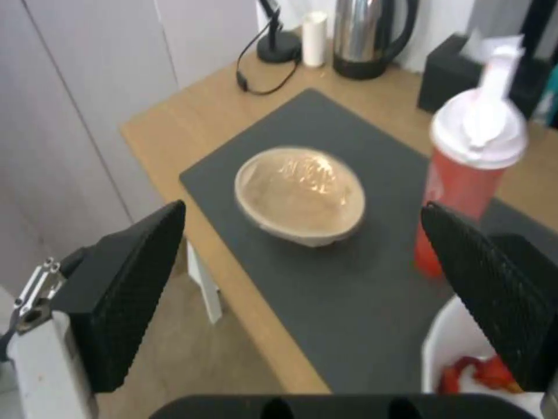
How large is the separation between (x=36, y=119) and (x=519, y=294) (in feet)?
4.777

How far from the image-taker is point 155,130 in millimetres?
714

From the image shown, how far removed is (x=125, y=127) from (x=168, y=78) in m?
0.609

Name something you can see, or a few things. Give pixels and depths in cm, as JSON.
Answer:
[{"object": "shells", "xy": [479, 372], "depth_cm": 32.5}]

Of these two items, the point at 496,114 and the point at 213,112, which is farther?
the point at 213,112

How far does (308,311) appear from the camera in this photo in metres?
0.408

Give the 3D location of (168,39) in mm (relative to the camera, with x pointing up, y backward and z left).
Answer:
(538, -1193, 474)

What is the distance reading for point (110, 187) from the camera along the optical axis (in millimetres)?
1362

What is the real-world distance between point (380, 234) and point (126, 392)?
47.51 inches

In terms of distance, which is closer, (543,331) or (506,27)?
(543,331)

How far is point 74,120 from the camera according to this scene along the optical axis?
115.3 cm

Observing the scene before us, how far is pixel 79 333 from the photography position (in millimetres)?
68

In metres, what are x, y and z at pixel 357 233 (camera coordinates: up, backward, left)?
(-0.032, -0.479, -0.131)

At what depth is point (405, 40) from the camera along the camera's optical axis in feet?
2.276

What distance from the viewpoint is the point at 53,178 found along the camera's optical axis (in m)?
1.212

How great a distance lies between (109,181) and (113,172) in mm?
40

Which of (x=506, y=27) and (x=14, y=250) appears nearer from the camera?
(x=506, y=27)

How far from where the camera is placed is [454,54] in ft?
1.977
